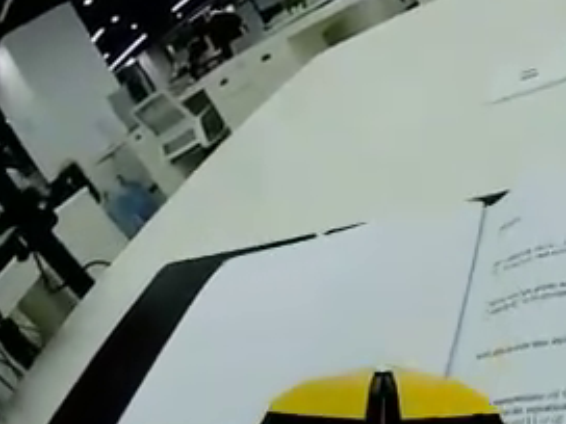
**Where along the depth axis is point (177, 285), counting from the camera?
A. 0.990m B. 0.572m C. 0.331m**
C

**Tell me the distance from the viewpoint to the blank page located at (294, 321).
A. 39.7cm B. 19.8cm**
B

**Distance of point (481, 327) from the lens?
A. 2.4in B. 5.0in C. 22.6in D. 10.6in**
B

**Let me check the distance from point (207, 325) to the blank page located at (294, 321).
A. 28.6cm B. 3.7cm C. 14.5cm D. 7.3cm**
D

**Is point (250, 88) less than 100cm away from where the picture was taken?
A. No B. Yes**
A

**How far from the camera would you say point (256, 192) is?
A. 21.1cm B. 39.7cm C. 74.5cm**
B

